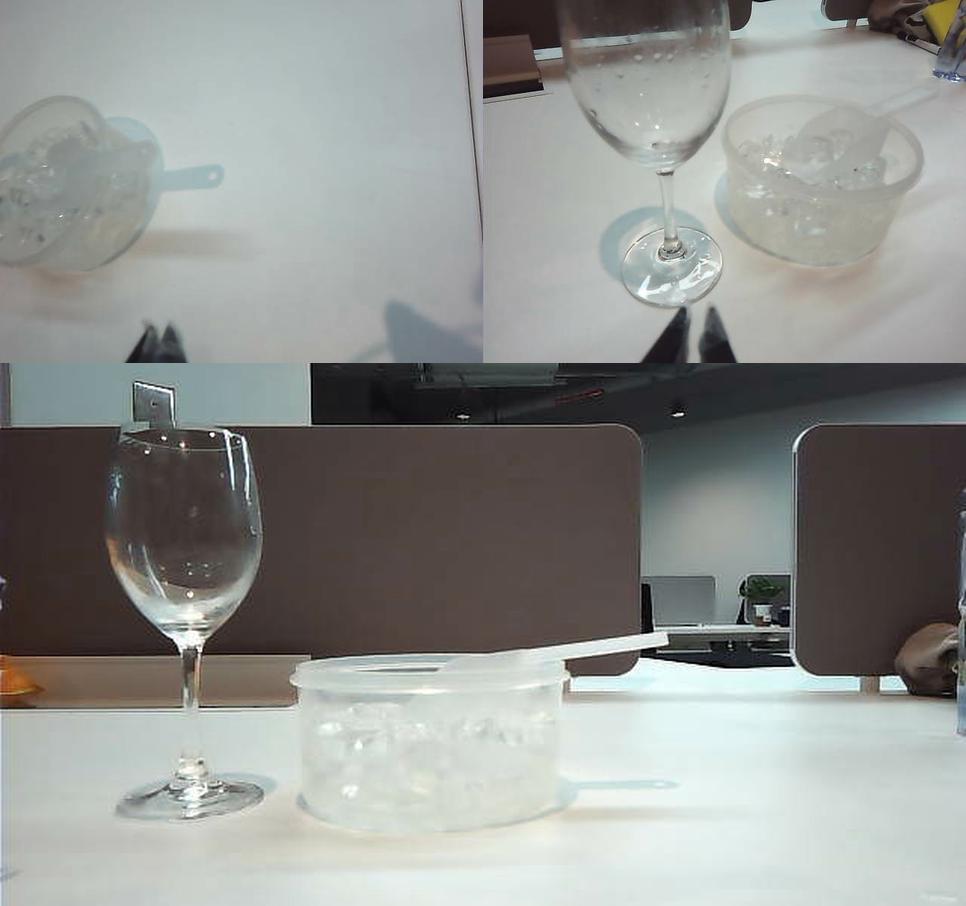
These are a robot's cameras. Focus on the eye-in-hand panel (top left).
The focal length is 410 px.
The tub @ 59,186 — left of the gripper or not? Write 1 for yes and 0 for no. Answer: 1
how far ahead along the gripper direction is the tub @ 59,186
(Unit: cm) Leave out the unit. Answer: 22.7
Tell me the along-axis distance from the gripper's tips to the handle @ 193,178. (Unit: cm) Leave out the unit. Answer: 24.8
